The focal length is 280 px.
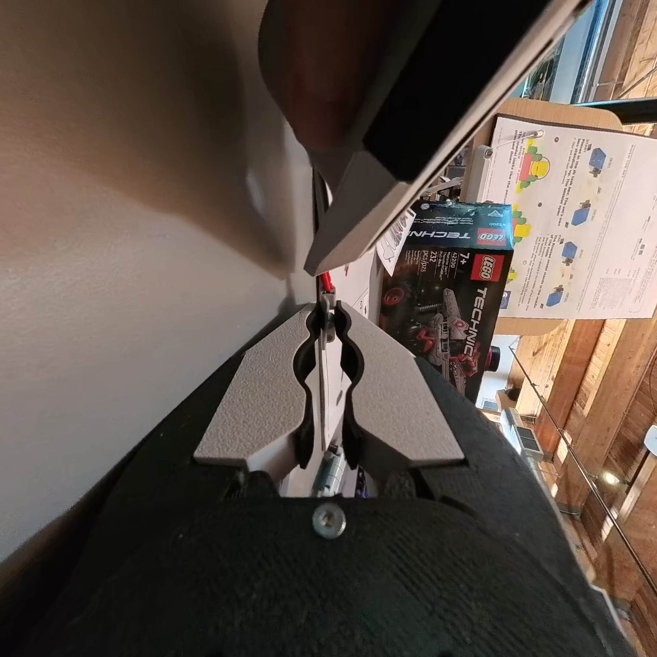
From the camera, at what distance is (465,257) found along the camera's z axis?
321mm

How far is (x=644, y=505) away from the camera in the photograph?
9.349ft

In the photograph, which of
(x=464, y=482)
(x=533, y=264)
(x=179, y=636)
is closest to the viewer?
(x=179, y=636)

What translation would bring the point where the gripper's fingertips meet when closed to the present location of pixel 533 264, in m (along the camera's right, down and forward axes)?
(0.336, -0.091, 0.299)

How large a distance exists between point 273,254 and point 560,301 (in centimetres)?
56.2

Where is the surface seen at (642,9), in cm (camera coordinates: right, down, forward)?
(476.5, -483.7, 417.9)

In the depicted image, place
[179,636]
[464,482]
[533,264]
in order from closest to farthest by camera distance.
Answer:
[179,636], [464,482], [533,264]

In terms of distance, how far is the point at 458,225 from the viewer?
341mm

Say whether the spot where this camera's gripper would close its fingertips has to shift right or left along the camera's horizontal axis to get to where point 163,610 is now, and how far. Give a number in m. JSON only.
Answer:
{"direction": "left", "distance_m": 0.024}

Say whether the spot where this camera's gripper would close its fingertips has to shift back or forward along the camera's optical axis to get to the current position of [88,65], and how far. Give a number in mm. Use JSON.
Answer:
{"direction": "back", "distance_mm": 104}

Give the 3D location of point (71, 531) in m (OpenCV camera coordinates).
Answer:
(-0.053, 0.042, 0.057)

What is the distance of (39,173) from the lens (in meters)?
0.045

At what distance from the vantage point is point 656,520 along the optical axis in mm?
2831

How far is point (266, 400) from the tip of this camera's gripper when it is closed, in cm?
8.4

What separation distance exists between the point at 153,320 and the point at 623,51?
7686 mm

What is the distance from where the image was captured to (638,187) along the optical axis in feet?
1.431

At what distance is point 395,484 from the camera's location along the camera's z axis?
58 millimetres

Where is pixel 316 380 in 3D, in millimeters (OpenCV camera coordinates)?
(-8, 35, 183)

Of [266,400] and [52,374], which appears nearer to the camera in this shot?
[52,374]

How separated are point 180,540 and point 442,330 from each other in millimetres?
355

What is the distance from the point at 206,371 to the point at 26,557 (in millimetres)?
49

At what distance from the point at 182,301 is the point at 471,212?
37.9 cm

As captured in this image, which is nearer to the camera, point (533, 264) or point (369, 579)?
point (369, 579)

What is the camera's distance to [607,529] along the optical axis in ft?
10.863

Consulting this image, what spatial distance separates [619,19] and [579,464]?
270.38 inches

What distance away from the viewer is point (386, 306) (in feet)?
1.227

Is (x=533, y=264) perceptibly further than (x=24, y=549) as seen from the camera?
Yes
